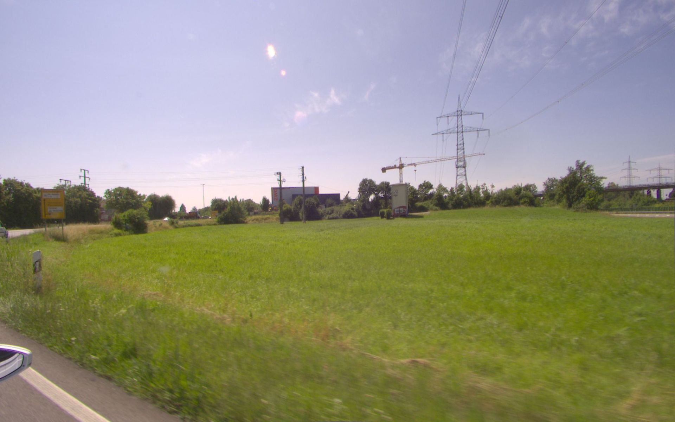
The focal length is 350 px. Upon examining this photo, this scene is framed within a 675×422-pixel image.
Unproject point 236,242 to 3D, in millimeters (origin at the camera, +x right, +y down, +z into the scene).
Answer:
(-9182, 2172, 31168)

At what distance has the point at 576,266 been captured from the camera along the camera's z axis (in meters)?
13.6

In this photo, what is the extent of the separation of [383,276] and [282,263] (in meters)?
6.57

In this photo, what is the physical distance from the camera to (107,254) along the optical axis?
2409 centimetres

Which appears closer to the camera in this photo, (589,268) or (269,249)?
(589,268)

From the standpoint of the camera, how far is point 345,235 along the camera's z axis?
37.4 m

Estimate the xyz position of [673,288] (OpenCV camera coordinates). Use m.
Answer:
(8.81, 1.80, 9.07)

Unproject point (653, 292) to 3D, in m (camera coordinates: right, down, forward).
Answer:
(8.56, 1.96, 9.38)

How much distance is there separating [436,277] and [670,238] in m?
22.3

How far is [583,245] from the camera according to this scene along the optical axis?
68.0 feet

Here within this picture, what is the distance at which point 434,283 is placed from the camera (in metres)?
11.2

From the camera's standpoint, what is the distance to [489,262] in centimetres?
1545

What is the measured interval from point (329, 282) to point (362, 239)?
833 inches

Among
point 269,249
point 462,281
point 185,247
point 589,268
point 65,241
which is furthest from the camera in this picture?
point 65,241

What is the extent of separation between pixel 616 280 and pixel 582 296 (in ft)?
8.69

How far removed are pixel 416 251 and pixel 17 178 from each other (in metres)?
67.6

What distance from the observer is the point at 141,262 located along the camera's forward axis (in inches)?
750

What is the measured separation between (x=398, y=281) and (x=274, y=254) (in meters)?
11.5

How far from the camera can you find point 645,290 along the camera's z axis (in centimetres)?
943

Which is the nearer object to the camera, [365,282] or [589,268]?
[365,282]

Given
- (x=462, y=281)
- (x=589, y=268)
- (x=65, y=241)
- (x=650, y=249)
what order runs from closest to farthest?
(x=462, y=281)
(x=589, y=268)
(x=650, y=249)
(x=65, y=241)

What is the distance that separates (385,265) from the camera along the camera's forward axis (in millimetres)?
15547
